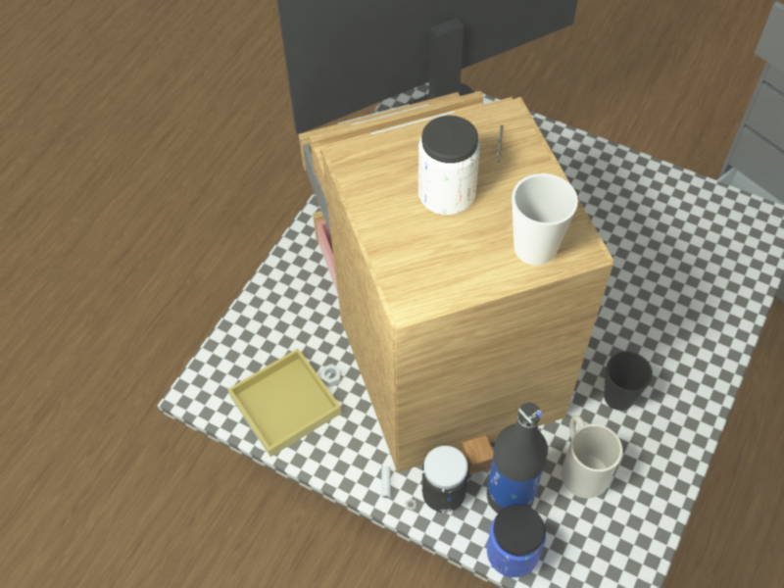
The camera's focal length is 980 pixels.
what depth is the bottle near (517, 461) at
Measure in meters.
1.37m
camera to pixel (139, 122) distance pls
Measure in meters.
3.14m
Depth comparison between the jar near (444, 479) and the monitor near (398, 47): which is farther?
the monitor
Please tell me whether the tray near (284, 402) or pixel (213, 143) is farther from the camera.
pixel (213, 143)
